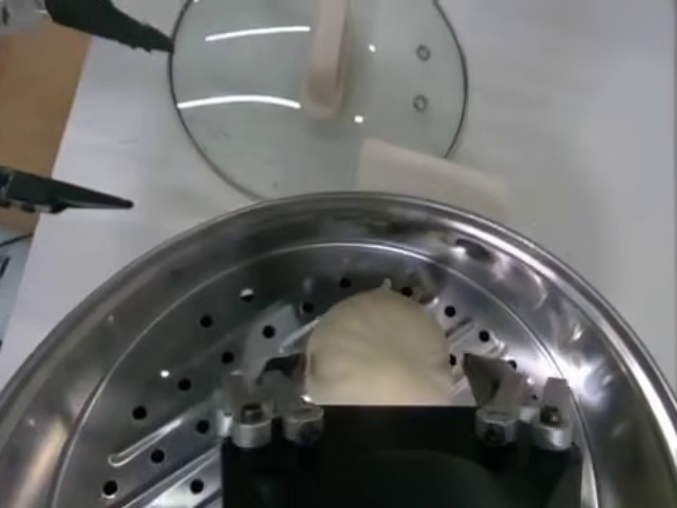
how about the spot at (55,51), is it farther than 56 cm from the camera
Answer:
Yes
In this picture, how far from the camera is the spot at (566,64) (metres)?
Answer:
I'd estimate 0.479 m.
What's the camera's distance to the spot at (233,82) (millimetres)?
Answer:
About 440 mm.
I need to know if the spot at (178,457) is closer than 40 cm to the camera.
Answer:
Yes
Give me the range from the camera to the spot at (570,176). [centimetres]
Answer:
Looks like 44.9 cm.
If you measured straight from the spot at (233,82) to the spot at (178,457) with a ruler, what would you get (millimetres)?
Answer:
About 336 mm.
